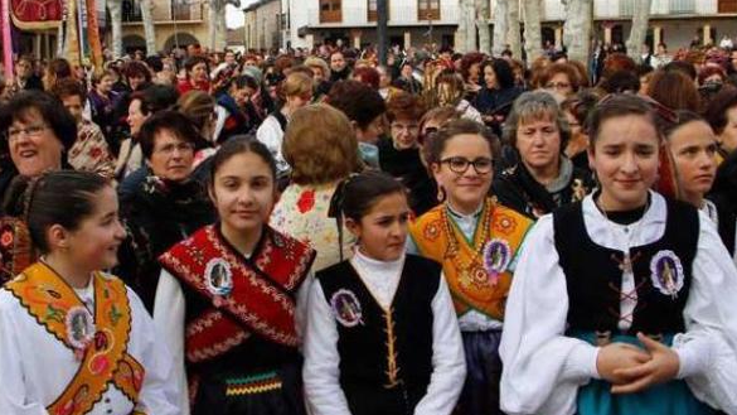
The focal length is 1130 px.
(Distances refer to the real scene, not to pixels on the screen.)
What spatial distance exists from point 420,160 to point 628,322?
2795 mm

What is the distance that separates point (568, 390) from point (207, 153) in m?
2.86

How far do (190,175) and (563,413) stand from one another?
7.17 ft

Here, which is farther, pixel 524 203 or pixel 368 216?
pixel 524 203

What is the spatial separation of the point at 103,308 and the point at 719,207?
90.3 inches

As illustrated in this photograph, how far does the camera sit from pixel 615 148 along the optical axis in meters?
3.51

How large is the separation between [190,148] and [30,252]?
1141mm

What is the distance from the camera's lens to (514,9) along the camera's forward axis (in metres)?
36.7

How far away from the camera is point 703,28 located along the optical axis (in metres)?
58.4

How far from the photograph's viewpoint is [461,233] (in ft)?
13.8

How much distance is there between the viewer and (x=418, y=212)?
5.65 m

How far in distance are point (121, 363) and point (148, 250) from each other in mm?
1007

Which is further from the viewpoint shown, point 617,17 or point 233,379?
point 617,17

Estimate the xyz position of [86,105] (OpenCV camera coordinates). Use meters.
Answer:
(-2.38, -0.86, 9.48)

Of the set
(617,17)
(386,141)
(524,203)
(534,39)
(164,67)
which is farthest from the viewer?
(617,17)

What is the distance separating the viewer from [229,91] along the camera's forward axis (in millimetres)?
10837

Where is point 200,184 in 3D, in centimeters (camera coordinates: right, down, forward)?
(-72, -10, 484)

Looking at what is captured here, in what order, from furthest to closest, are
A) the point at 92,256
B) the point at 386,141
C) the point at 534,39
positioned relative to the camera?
the point at 534,39
the point at 386,141
the point at 92,256

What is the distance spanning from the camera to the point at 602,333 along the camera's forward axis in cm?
346

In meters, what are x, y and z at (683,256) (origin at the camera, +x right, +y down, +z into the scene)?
(0.95, 0.15, 3.47)

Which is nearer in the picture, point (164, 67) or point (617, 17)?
point (164, 67)

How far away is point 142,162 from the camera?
19.3ft

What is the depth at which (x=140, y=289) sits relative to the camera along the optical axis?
4239 millimetres
